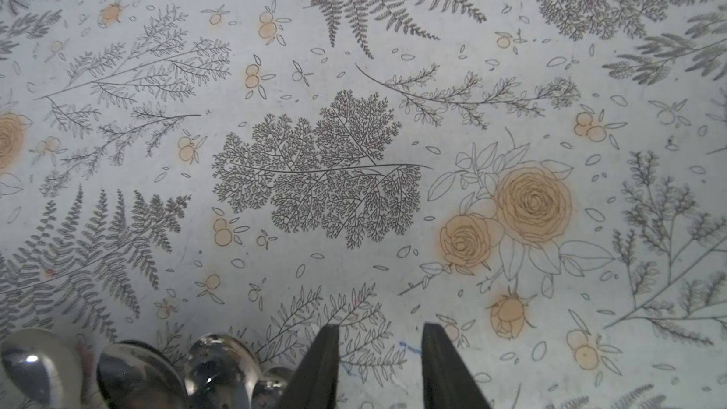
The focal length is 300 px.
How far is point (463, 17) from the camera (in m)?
0.185
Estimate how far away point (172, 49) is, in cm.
20.8
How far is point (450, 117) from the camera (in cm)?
17.3
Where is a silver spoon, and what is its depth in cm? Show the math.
Pixel: (222, 368)
Edges: (184, 379), (254, 388)
Span in pixels = sqrt((254 - 184)^2 + (388 - 379)^2) = 71 px
Real span: about 3.5 cm
Distance = focal length * real span / span in pixels = 300 * 3.5 / 71 = 14.8 cm
